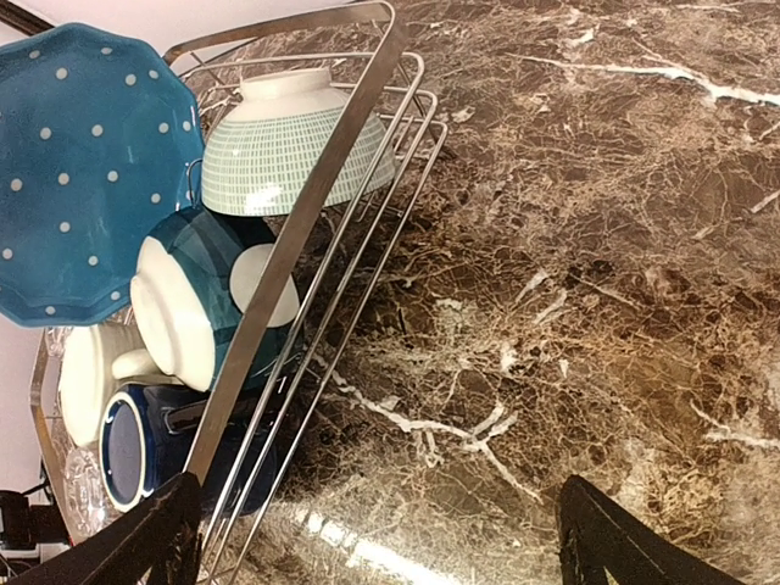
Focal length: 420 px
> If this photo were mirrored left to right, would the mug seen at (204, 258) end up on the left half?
no
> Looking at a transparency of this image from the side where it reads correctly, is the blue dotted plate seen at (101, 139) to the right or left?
left
